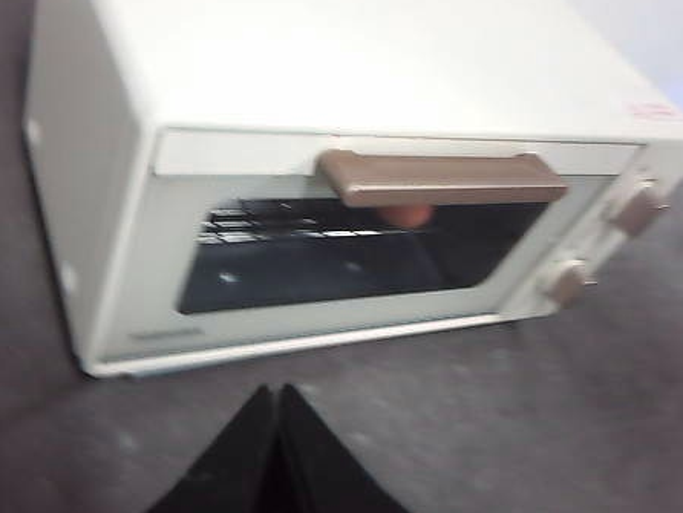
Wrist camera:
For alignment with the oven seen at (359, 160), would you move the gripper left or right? right
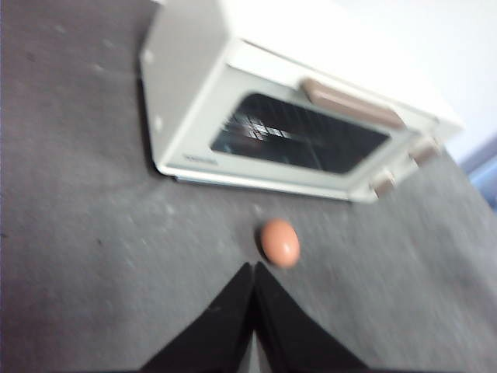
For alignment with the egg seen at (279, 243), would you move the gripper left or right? right
